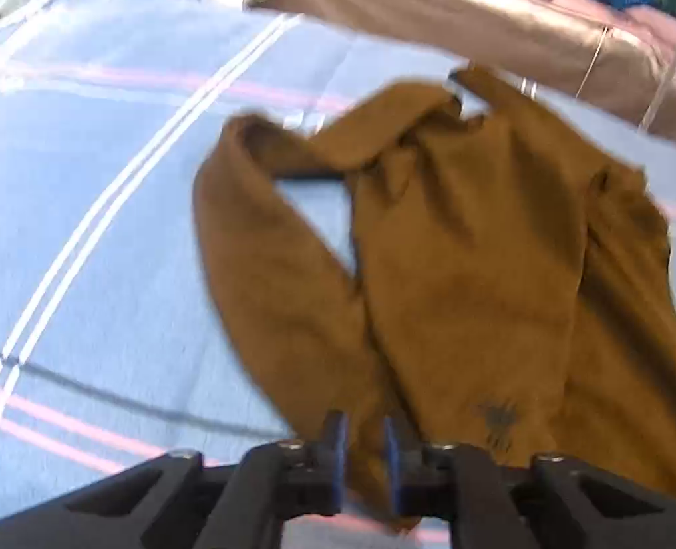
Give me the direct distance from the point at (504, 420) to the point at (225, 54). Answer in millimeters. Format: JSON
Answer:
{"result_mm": 444}
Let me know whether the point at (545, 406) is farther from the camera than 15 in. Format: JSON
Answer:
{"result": false}
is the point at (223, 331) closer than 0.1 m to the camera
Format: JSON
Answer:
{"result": false}
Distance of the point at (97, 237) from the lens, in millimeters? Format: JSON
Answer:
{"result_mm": 296}
